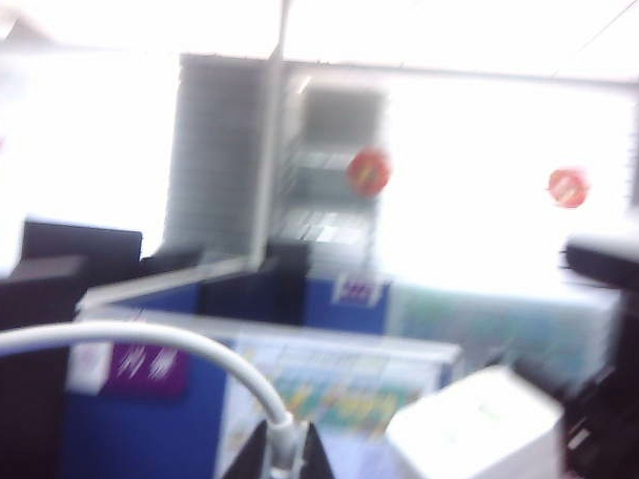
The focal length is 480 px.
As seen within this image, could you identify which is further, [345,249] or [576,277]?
[345,249]

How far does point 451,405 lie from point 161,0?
2.409m

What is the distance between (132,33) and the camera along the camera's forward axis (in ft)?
7.093

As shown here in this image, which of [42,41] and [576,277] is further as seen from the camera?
[42,41]

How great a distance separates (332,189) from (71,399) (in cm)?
137.5

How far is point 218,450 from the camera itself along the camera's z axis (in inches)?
26.96

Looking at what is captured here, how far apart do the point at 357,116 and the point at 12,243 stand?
5.197ft

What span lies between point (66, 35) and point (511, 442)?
8.197 feet

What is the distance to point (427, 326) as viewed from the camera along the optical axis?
1874 mm

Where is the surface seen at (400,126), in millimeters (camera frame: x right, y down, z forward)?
(329, -456, 1913)

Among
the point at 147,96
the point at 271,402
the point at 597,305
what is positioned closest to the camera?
the point at 271,402

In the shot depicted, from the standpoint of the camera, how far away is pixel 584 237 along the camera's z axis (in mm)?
179

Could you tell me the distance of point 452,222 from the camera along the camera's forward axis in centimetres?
187.6

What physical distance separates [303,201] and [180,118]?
639mm

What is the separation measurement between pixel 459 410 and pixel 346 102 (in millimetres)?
1898

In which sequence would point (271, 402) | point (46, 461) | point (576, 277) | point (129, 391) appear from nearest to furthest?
point (271, 402) → point (576, 277) → point (46, 461) → point (129, 391)

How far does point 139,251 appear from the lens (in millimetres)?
1299

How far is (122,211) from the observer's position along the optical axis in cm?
206.1

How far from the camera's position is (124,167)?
2.068m

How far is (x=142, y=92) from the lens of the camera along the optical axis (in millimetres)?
2071

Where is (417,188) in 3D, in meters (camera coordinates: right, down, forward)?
(0.394, -0.204, 1.898)

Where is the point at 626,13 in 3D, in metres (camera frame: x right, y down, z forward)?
(1.351, -0.996, 2.056)

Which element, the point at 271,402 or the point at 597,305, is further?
the point at 597,305
